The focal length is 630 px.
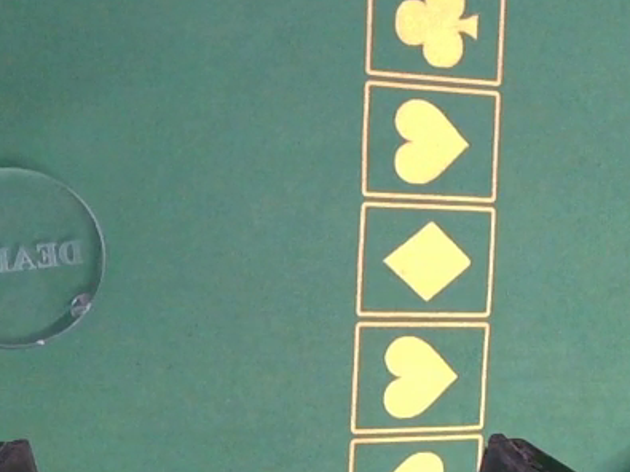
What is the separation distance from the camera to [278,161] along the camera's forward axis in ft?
0.752

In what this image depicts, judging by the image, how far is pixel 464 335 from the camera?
25.2 centimetres

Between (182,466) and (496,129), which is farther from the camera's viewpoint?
(496,129)

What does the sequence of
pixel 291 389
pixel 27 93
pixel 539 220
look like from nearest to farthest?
pixel 27 93, pixel 291 389, pixel 539 220

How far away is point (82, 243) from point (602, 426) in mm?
224

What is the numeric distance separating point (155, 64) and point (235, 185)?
0.051 metres

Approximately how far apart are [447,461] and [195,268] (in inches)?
5.01

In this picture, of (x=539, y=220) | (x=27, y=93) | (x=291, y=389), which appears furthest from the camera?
(x=539, y=220)

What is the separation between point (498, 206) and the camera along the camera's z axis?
10.02 inches

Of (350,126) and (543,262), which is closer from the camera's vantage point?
(350,126)

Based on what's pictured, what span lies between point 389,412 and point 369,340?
30 millimetres

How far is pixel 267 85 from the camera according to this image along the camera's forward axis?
0.227m

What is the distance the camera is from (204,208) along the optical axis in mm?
222

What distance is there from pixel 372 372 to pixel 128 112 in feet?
0.433

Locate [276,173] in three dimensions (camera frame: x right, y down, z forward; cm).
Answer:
(-1.4, -2.3, 22.9)

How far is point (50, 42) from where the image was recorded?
0.675ft

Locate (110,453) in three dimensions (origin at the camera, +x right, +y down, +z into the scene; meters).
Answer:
(-0.073, 0.078, 0.215)

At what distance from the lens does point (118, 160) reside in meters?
0.213

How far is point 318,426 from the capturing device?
23.7 centimetres

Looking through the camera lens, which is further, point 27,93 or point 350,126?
point 350,126

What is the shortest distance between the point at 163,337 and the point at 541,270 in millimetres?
153

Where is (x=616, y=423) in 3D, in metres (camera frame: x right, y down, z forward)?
(0.127, 0.079, 0.274)

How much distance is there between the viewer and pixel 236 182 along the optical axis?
0.739 feet
